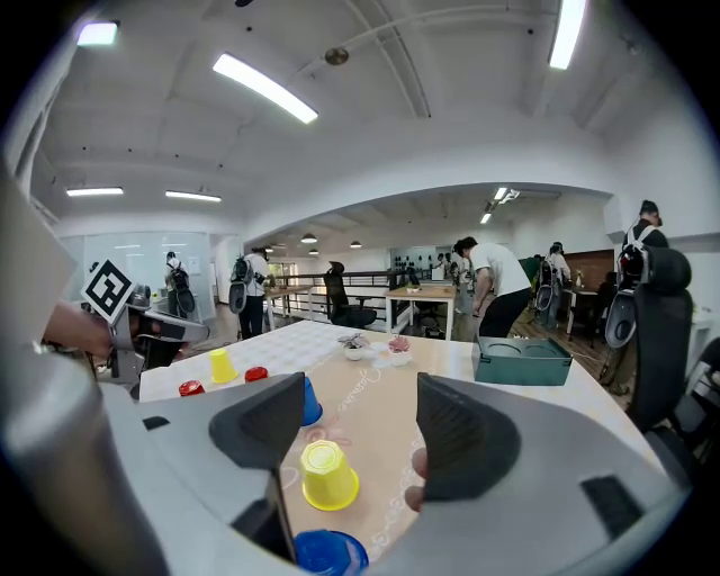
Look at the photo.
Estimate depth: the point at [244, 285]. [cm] Roughly 218.3 cm from the viewpoint.
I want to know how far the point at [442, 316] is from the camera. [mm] 3205 mm, roughly.
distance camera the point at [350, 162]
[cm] Roughly 250.0 cm from the viewpoint.
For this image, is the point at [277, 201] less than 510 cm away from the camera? yes
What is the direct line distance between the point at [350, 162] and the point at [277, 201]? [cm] Estimated: 206.3 cm.
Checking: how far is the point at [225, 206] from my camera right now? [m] It's about 3.650 m away.
